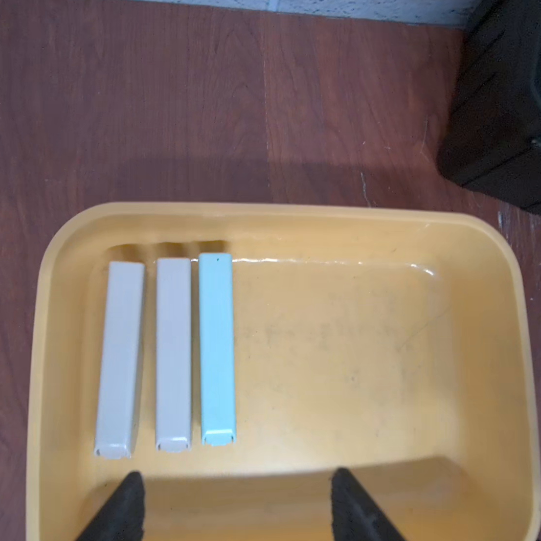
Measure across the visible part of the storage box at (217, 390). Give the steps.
Physical span: about 35.7 cm
Edges: (30, 390), (534, 390)
Span in pixels = 534 - 30 = 504 px
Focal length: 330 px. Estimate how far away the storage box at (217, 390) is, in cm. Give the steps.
Depth = focal length * physical span / span in pixels = 330 * 35.7 / 504 = 23.4 cm
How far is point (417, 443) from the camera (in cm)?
30.2
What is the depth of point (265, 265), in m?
0.302
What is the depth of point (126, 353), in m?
0.251
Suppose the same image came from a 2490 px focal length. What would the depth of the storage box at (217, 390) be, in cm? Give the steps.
Depth = focal length * physical span / span in pixels = 2490 * 35.7 / 504 = 176.4 cm
